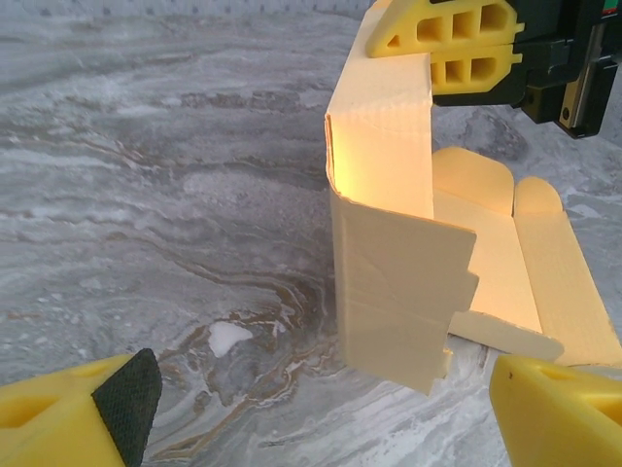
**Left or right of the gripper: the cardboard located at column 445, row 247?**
Pretty sure it's right.

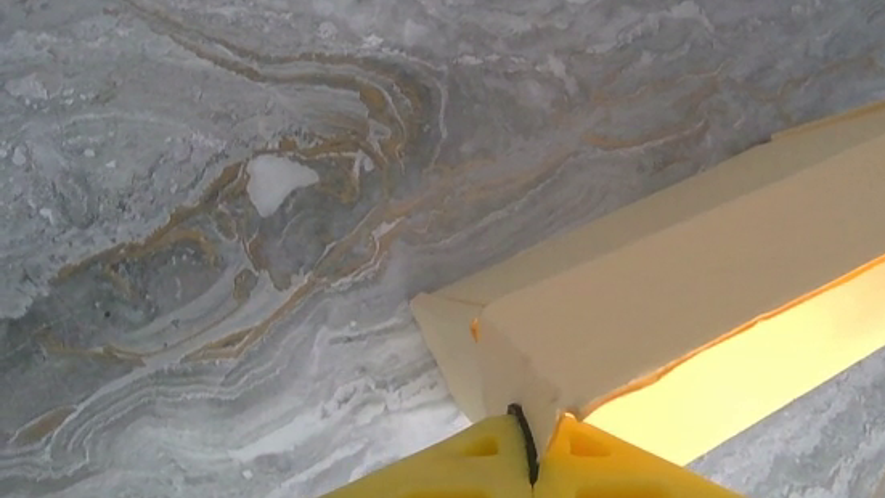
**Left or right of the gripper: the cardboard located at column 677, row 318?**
Pretty sure it's right.

